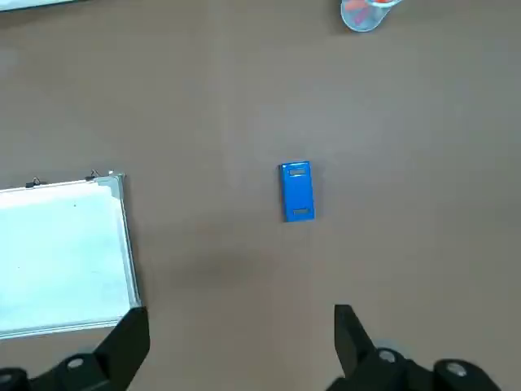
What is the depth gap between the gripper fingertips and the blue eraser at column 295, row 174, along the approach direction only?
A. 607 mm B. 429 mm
B. 429 mm
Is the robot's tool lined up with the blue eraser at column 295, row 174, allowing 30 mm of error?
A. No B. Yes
A. No
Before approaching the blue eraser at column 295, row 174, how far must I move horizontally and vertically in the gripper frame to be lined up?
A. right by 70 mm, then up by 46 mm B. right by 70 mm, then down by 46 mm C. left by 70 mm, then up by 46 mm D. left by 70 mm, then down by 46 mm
A. right by 70 mm, then up by 46 mm
